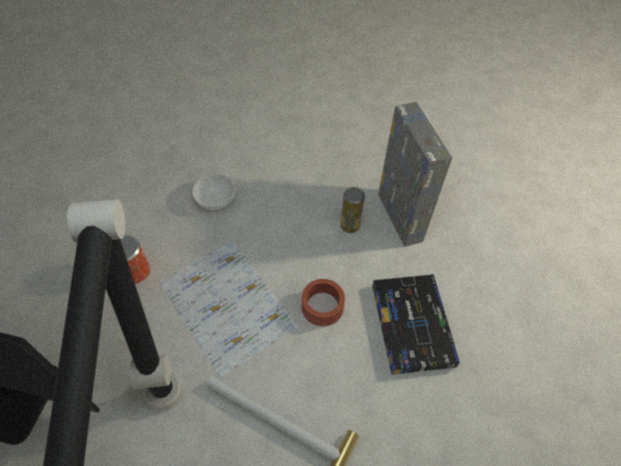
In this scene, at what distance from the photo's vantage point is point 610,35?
74.20 inches

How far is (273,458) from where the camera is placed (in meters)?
1.04

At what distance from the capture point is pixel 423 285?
1.24 metres

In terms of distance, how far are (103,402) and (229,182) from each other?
2.060 feet

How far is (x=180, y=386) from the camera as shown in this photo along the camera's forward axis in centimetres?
108.6

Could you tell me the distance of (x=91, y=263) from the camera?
71.5 cm

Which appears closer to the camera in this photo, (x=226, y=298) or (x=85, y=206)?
(x=85, y=206)

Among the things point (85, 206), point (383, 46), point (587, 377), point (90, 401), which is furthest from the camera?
point (383, 46)

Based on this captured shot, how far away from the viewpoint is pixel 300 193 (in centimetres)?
143.4

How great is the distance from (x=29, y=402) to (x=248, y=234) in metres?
0.61

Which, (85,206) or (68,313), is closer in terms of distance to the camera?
(68,313)

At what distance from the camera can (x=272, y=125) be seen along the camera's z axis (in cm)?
158.7

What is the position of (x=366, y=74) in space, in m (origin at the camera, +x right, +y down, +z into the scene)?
(0.189, -0.534, 1.735)

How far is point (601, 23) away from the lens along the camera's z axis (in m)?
1.93

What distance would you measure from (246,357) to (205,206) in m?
0.42

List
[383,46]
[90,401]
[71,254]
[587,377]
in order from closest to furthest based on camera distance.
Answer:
[90,401] < [587,377] < [71,254] < [383,46]

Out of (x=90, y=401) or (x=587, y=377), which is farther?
(x=587, y=377)

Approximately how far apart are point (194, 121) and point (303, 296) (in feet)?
2.35

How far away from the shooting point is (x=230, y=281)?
1.27m

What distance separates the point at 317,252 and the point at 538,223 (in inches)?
23.80

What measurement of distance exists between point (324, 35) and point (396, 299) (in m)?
1.09

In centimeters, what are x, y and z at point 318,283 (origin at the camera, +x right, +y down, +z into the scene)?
(1.9, 12.0, 121.5)

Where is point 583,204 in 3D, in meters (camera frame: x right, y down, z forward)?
(0.755, -0.078, 1.426)
